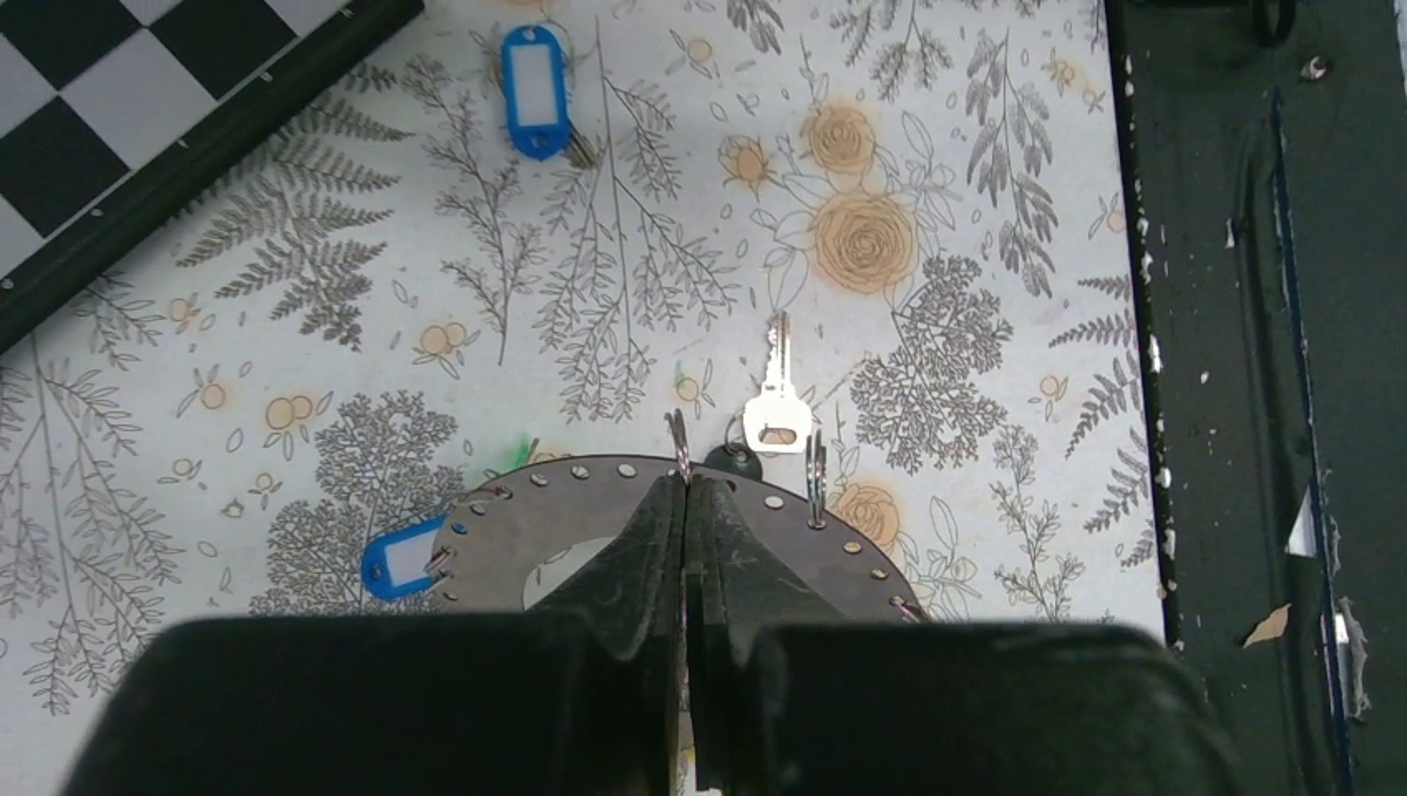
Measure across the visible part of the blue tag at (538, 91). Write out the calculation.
Actual span ≈ 2.2 cm
Endpoints: (505, 94), (564, 89)
Span in the image = √((564 - 505)² + (94 - 89)²) = 59 px
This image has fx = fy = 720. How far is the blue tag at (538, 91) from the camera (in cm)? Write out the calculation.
Distance from the camera = focal length · actual span / span in the image = 720 · 2.2 / 59 = 26.8 cm
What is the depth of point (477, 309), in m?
0.261
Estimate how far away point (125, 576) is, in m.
0.244
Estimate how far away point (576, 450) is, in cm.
25.9
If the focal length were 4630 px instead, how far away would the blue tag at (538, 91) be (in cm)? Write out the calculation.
Distance from the camera = focal length · actual span / span in the image = 4630 · 2.2 / 59 = 172.6 cm
